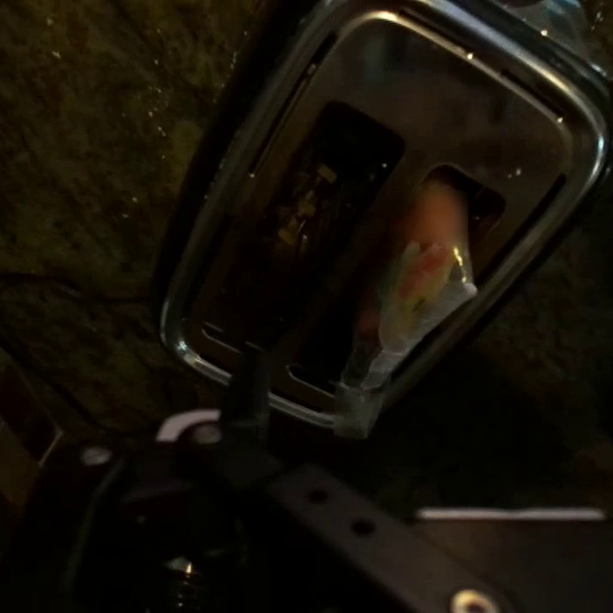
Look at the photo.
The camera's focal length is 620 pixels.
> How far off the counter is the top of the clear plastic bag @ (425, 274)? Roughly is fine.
around 21 centimetres
